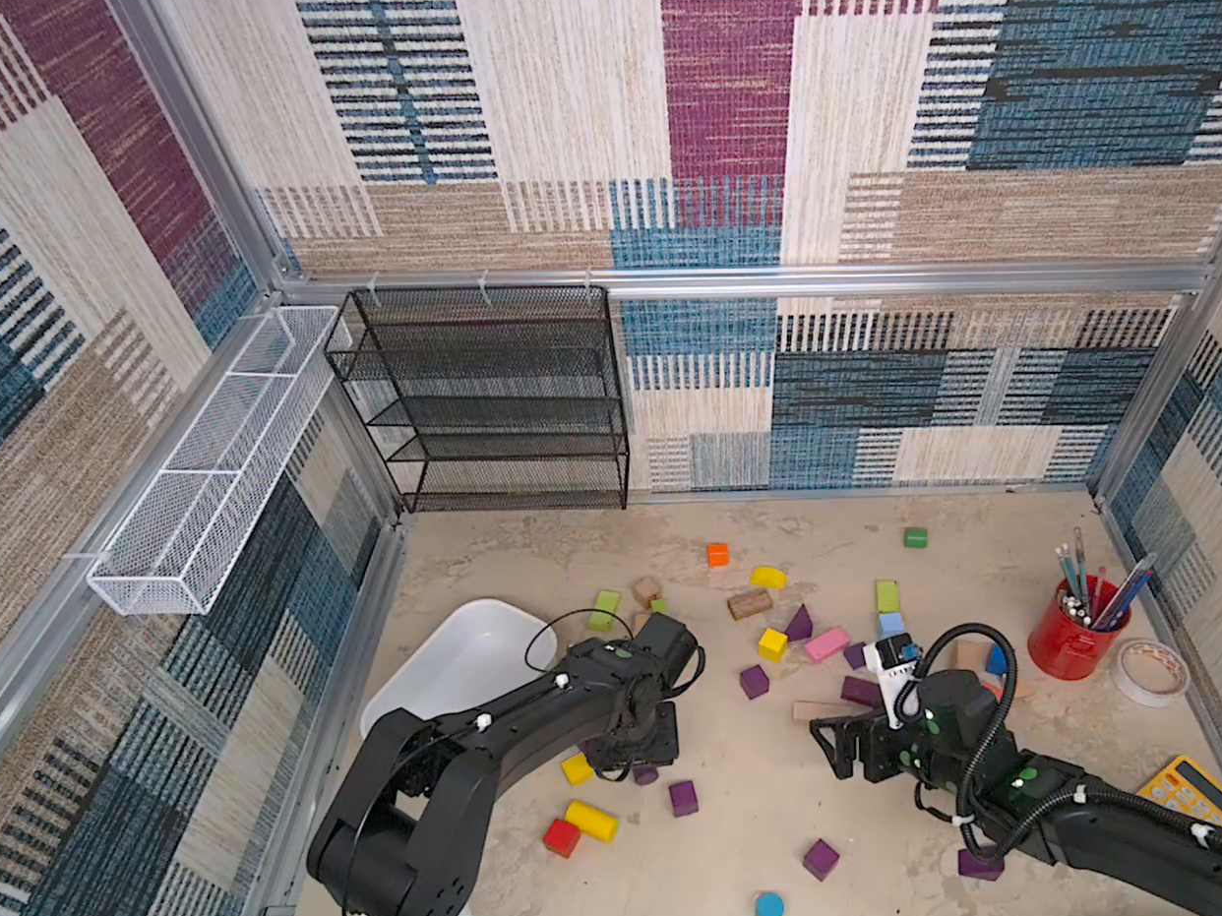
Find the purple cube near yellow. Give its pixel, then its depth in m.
(684, 801), 0.892 m
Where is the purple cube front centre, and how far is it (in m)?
(819, 859), 0.846 m
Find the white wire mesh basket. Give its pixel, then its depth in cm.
(172, 550), 71.7 cm
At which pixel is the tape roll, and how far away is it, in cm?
(1148, 672), 101.7 cm
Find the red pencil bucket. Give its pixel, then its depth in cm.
(1072, 641), 94.2 cm
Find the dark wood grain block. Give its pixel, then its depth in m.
(748, 602), 1.086 m
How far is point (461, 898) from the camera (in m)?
0.50
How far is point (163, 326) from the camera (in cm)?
77.0
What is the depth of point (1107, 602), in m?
0.96
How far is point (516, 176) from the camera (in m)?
0.86
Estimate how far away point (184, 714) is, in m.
0.79
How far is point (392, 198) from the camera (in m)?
0.88
